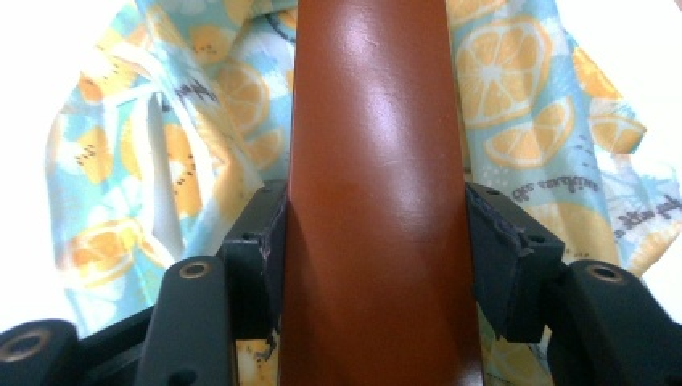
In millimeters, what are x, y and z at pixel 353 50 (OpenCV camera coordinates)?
(4, -44, 109)

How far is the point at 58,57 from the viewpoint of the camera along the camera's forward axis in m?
0.194

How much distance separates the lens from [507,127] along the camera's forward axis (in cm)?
13.8

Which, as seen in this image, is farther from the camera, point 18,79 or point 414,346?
point 18,79

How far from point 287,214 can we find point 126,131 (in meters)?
0.129

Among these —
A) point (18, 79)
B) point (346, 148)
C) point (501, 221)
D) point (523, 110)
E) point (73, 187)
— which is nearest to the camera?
point (501, 221)

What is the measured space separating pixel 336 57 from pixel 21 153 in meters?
0.178

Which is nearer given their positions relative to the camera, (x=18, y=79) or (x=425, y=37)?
(x=425, y=37)

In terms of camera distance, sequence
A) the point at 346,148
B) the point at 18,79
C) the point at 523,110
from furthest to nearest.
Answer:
the point at 18,79 > the point at 523,110 > the point at 346,148

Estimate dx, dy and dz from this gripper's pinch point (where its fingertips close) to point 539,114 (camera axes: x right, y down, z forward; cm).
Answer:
(6.6, -3.6, 1.8)

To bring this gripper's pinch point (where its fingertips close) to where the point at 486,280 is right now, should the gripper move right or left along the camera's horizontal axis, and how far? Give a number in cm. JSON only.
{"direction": "right", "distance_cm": 2.5}

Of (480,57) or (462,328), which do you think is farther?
(480,57)

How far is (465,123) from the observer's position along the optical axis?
155 millimetres

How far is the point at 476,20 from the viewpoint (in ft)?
0.529

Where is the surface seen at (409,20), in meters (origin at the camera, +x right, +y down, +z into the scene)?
(0.023, -0.057, 0.115)

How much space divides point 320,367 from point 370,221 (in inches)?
1.46

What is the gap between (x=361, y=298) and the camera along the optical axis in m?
0.085

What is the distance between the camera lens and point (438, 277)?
0.286 ft

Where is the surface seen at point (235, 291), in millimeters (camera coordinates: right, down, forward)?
(-21, 20, 71)

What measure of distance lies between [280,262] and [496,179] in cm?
9.4

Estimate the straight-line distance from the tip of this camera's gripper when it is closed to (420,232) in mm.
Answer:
25

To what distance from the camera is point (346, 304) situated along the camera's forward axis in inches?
3.34

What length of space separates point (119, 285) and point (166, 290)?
0.400 ft

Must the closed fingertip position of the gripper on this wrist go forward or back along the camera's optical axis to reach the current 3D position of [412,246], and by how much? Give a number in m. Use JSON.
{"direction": "back", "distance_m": 0.023}

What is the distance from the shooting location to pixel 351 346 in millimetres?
82

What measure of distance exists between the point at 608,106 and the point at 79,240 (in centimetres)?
25.8

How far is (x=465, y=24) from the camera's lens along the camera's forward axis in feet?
0.545
